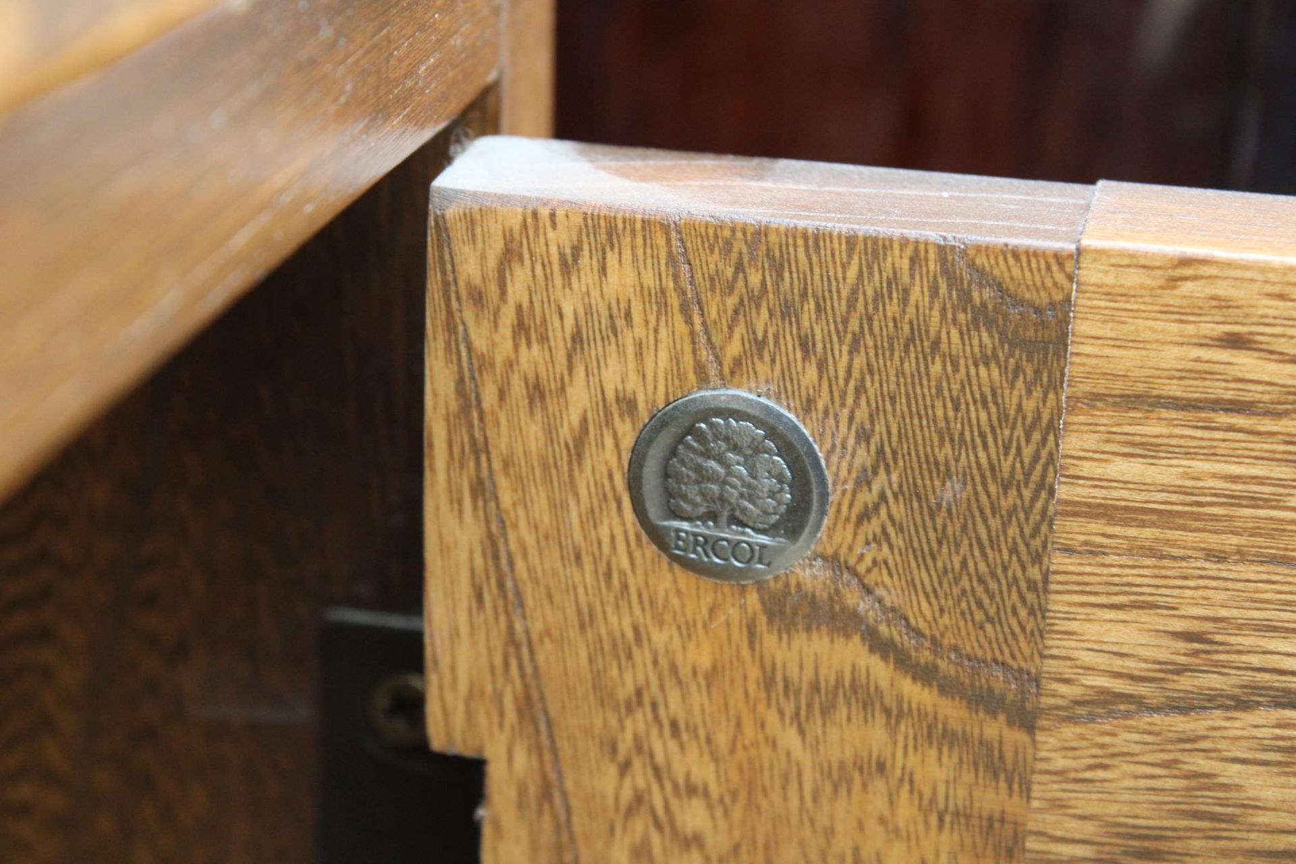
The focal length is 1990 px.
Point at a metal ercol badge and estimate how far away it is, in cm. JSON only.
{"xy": [727, 486], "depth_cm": 18.4}
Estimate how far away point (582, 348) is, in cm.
18.5
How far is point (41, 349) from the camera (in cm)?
12.7
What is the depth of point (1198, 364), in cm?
17.1
